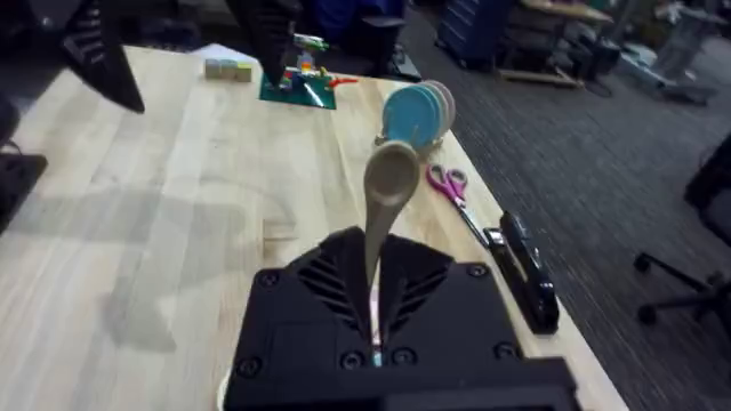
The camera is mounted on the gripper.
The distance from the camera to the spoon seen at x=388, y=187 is 0.2 metres.
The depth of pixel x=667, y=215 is 2.6 metres.
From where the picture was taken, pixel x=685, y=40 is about 4.4 metres away.
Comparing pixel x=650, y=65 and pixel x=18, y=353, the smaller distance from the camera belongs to pixel x=18, y=353.
